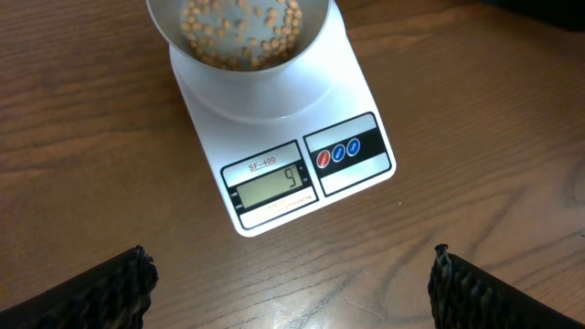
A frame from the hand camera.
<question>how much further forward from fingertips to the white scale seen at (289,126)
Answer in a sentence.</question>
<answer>Moving straight along its axis, the tool tip reaches the level of the white scale seen at (289,126) after 16.6 centimetres.</answer>
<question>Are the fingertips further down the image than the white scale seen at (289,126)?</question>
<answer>Yes.</answer>
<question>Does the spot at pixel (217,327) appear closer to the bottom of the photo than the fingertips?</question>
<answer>Yes.</answer>
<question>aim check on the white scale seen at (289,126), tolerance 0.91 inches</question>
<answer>Yes.</answer>
